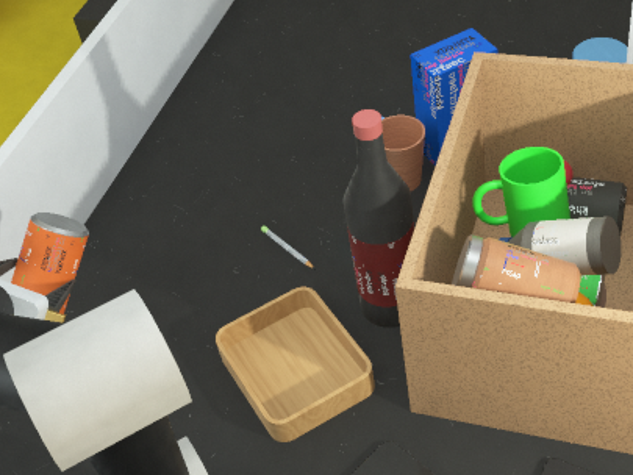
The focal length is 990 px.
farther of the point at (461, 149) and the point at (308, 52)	The point at (308, 52)
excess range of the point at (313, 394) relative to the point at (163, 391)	48.5cm
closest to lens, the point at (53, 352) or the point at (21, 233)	The point at (53, 352)
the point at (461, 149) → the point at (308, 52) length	55.2cm
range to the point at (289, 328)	122.7cm
